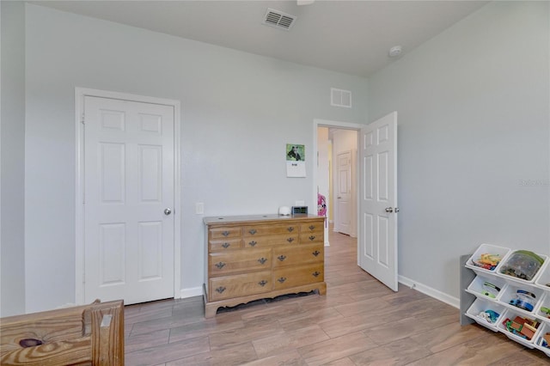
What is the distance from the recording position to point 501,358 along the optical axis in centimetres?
157

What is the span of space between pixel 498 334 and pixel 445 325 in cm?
35

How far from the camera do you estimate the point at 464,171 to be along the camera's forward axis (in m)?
2.21

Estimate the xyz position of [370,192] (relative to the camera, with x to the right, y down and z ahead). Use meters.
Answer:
(1.31, 0.13, 3.03)

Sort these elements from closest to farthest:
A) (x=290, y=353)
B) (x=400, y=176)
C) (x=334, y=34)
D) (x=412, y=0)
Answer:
(x=290, y=353) < (x=412, y=0) < (x=334, y=34) < (x=400, y=176)

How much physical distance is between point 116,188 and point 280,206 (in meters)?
1.83

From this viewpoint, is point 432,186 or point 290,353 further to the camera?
point 432,186

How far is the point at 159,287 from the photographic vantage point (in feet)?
7.90

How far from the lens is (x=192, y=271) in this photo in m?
2.53

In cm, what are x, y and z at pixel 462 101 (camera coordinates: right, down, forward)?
(188, -81, 223)

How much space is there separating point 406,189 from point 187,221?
268 centimetres

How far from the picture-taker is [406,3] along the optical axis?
6.57 feet

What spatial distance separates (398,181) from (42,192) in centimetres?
387

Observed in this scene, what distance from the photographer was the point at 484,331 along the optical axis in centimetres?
187

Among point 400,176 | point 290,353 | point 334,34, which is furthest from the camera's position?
point 400,176

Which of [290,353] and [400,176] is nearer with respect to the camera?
[290,353]

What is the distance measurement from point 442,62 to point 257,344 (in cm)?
329

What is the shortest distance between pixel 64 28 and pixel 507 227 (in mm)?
4429

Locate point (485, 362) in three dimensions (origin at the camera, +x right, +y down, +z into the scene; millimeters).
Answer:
(1455, 1241, 1540)

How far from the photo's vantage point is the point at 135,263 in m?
2.34

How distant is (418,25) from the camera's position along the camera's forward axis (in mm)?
2285

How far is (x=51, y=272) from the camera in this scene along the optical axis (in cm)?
209

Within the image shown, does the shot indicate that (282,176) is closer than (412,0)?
No
